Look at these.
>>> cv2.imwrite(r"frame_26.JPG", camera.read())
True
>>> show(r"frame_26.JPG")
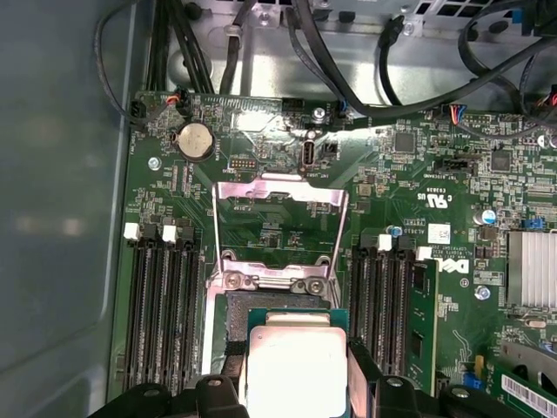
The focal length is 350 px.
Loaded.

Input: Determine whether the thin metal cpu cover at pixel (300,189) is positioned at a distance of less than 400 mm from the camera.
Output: Yep.
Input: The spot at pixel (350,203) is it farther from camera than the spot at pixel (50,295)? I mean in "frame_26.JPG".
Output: Yep.
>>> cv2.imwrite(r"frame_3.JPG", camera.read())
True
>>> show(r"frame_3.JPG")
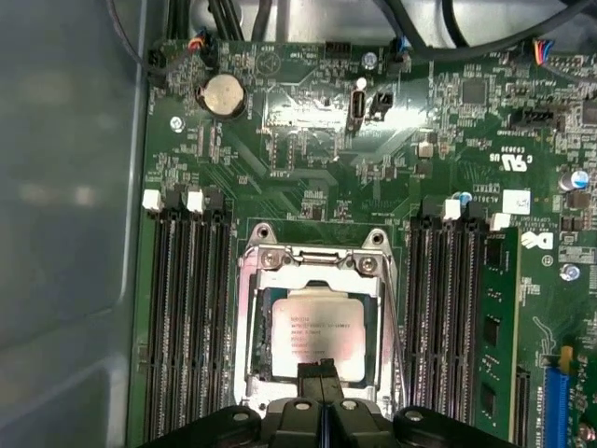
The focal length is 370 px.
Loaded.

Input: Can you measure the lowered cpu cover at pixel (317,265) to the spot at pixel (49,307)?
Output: 107 mm.
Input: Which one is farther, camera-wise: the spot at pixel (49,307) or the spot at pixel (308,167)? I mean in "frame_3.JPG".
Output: The spot at pixel (308,167).
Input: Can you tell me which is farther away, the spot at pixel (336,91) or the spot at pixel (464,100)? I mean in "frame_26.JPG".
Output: The spot at pixel (464,100).
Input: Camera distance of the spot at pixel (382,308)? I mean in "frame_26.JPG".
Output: 194 mm.
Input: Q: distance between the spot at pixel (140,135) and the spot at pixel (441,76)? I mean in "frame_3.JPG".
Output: 152 mm.
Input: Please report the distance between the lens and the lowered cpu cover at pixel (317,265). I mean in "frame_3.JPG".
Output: 175 mm.
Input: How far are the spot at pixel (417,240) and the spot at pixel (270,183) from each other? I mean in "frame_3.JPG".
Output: 76 mm.
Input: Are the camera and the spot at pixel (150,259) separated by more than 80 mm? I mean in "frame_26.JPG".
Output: Yep.
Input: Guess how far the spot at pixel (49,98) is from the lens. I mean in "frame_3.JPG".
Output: 122 mm.
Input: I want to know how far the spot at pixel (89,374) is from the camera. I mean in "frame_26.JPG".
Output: 180 mm.
